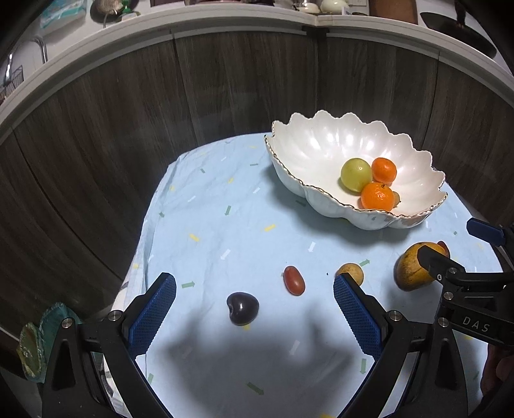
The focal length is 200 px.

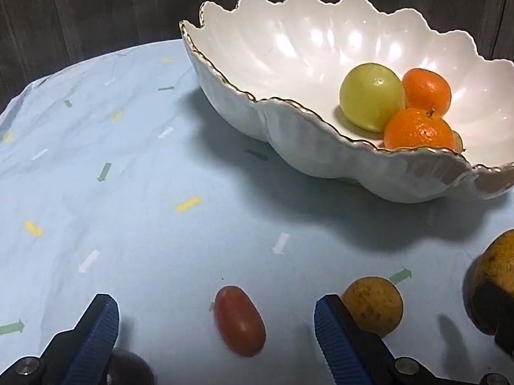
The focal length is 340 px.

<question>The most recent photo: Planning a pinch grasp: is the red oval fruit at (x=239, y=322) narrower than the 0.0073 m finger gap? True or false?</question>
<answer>false</answer>
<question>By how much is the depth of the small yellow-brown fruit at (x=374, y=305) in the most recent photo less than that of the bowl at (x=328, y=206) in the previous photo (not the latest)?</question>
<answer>0.065 m</answer>
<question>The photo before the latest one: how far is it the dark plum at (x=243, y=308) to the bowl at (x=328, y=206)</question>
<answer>0.124 m</answer>
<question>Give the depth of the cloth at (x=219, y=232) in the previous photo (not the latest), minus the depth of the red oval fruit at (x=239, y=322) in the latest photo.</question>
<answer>0.111 m</answer>
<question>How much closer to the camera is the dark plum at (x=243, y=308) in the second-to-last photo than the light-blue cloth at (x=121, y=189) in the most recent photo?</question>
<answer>0.041 m</answer>
